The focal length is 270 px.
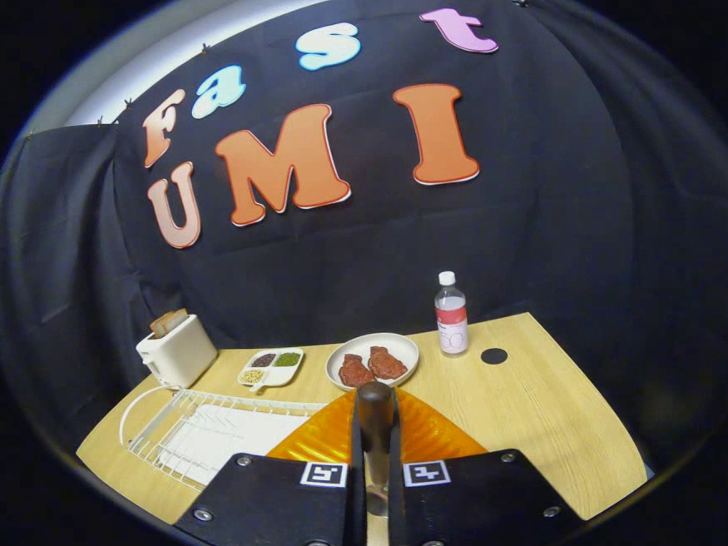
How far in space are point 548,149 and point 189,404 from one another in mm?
1069

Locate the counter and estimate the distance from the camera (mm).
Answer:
(549, 418), 270 mm

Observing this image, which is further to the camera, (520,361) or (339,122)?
(339,122)

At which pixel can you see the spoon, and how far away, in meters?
(375,418), 0.090 meters

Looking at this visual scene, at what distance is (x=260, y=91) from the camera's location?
21.48 inches

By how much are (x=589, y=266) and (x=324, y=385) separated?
2.402 ft

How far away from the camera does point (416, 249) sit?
0.631 meters

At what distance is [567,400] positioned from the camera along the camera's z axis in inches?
11.18

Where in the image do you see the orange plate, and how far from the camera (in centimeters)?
(416, 439), 8.5 centimeters

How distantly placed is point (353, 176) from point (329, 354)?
48.5 centimetres

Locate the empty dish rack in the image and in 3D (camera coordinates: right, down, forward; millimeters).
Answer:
(200, 434), at (-322, 354, 360)

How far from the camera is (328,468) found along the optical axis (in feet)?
0.204

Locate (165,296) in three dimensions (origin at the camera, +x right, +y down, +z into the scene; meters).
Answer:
(-0.786, 0.101, 0.863)

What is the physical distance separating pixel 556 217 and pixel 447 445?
2.167 feet

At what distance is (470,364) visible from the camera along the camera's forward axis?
1.515 feet

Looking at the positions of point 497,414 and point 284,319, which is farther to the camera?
point 284,319

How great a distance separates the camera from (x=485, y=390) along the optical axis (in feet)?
1.254

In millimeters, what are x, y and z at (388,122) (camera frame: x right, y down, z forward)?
(52, -394, 533)

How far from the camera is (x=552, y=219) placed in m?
0.529

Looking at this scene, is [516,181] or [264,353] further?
[264,353]

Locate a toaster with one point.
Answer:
(176, 349)

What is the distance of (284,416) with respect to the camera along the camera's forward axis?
0.409 m
